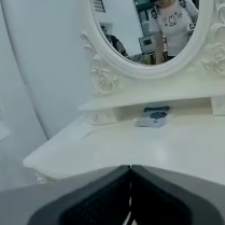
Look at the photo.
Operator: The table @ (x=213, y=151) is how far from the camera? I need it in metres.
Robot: Around 0.365 metres.
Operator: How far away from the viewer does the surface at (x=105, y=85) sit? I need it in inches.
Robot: I'd say 29.9 inches.
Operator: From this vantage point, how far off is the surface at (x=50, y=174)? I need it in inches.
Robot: Roughly 19.9 inches.
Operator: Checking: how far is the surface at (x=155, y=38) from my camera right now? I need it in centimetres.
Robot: It's 58.9 centimetres away.
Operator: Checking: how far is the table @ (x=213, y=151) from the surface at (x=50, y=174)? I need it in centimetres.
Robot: About 47.9 centimetres apart.
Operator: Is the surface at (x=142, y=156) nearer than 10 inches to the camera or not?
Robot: No
